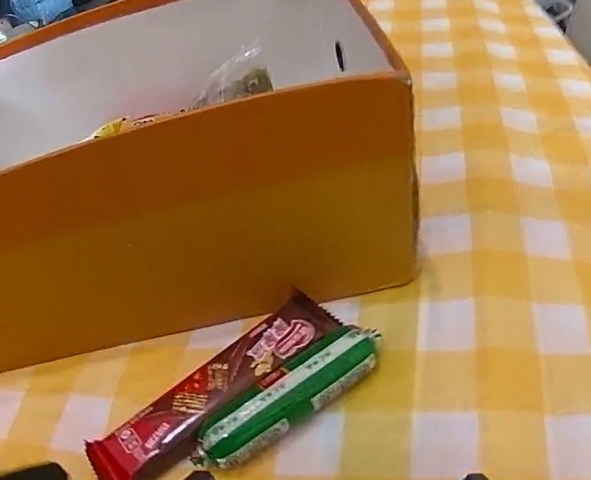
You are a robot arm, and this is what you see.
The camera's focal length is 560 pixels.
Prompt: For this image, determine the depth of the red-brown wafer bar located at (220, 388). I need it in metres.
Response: Around 0.232 metres.

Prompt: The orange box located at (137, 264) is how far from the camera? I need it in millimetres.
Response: The orange box located at (137, 264) sits about 244 millimetres away.

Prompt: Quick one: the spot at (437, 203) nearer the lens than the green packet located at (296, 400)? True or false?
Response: False.

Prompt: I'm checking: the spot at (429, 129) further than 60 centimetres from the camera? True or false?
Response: False.

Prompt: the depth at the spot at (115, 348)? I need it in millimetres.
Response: I'd estimate 278 millimetres.

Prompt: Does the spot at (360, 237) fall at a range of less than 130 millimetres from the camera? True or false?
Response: False.

